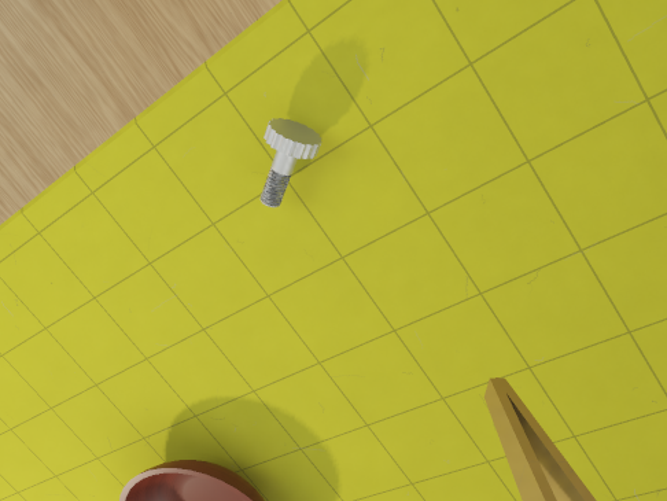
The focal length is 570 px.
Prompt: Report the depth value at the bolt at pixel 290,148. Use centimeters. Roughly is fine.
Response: Around 19 centimeters.

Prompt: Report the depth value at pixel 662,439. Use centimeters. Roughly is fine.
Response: Around 23 centimeters.

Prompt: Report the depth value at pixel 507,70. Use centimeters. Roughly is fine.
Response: Around 18 centimeters.

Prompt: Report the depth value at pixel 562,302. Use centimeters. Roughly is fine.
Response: Around 21 centimeters.

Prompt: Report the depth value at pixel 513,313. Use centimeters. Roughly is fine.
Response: Around 22 centimeters.

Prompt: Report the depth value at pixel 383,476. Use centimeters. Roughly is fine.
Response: Around 27 centimeters.

